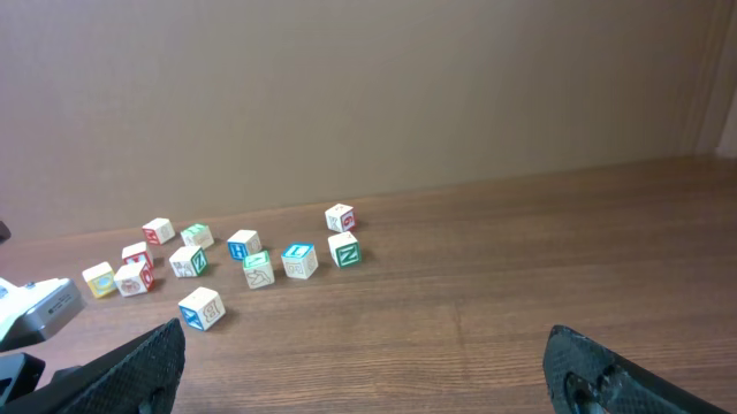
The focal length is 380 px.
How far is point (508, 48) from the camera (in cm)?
53.8
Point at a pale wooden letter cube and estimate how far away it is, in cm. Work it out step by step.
Pixel: (98, 275)
Opposite edges: (94, 267), (108, 293)
Size in pixels = √((108 − 94)² + (293 − 267)²) = 30 px
True size ≈ 3.9 cm
Depth = focal length × true size ÷ size in pixels = 380 × 3.9 ÷ 30 = 49.4 cm
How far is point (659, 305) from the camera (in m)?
0.33
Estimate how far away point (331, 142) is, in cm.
60.2
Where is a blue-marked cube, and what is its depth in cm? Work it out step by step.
Pixel: (244, 243)
Opposite edges: (230, 249), (258, 239)
Size in pixels = √((258 − 230)² + (249 − 239)²) = 30 px
True size ≈ 3.9 cm
Depth = focal length × true size ÷ size in pixels = 380 × 3.9 ÷ 30 = 49.4 cm
